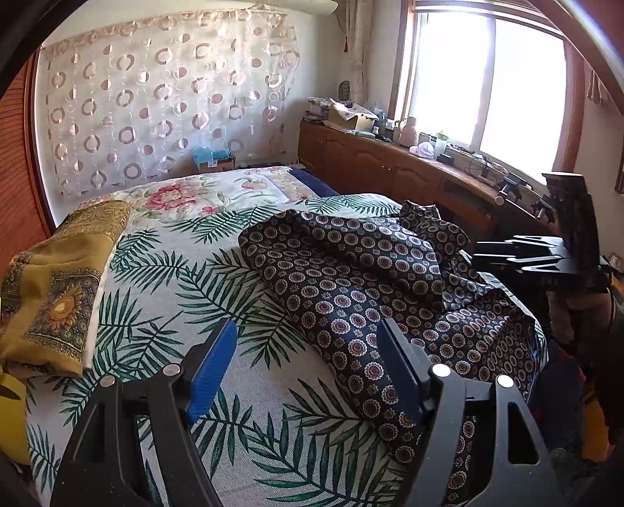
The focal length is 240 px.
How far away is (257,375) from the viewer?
17.8 cm

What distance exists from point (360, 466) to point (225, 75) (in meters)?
2.128

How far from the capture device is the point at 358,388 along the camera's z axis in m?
0.169

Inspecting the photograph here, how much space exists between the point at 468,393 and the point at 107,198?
53.61 inches

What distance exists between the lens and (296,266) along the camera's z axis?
0.252 metres

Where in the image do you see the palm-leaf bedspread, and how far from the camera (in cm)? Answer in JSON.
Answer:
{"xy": [164, 296], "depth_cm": 22.3}

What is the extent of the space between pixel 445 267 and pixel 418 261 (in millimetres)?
57

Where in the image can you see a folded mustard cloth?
(55,289)

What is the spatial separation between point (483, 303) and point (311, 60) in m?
2.311

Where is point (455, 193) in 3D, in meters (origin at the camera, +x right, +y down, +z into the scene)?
(0.787, -0.368, 1.064)

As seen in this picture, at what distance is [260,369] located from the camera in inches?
7.17

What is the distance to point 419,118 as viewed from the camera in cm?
146.6

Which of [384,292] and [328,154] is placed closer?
[384,292]

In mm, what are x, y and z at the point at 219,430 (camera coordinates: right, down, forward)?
(-63, 121, 135)

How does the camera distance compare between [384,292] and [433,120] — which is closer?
[384,292]

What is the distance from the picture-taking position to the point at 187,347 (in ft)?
0.602

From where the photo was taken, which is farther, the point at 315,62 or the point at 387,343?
the point at 315,62

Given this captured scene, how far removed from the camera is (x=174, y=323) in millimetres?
201

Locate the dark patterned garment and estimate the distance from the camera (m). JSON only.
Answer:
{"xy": [371, 296], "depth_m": 0.230}

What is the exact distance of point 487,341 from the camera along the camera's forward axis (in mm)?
178
